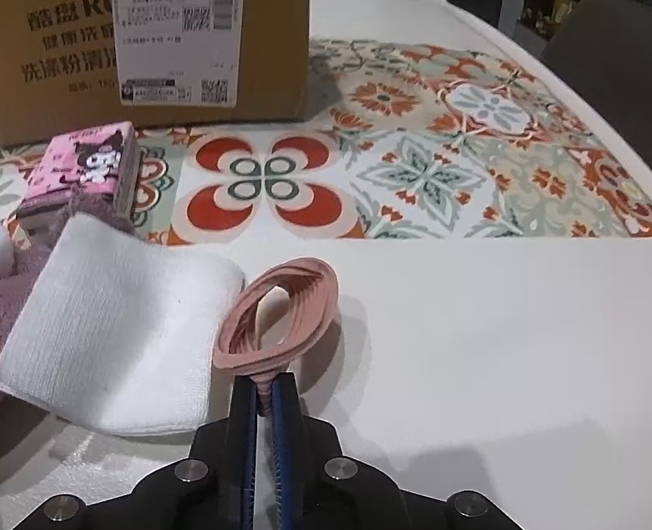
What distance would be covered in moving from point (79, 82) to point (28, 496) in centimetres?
22.6

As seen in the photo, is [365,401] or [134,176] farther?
[134,176]

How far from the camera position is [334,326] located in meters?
0.16

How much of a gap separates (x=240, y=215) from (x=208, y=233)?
0.061ft

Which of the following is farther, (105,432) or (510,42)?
(510,42)

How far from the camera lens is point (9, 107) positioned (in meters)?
0.21

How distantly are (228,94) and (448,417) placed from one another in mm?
209

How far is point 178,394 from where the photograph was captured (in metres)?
0.12

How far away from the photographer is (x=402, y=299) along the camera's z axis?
0.566 ft

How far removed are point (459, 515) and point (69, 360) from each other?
0.383ft

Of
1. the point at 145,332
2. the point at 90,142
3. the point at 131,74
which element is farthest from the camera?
the point at 131,74

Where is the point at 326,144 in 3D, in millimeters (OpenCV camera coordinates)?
(1, -71, 244)

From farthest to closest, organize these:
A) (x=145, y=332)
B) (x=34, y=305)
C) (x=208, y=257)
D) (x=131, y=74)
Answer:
(x=131, y=74) → (x=208, y=257) → (x=145, y=332) → (x=34, y=305)

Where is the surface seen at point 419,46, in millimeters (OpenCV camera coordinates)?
(104, -225, 391)

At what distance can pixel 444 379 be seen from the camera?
0.491ft

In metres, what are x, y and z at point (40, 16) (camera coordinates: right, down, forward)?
(-0.155, -0.146, 0.168)

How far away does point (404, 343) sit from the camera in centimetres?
15.8

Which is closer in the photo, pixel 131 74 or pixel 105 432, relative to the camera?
pixel 105 432

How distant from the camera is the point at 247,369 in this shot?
0.391 ft

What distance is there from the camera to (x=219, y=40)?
0.21m

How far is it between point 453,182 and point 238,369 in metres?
0.17

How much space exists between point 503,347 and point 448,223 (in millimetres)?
71

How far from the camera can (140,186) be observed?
8.17 inches
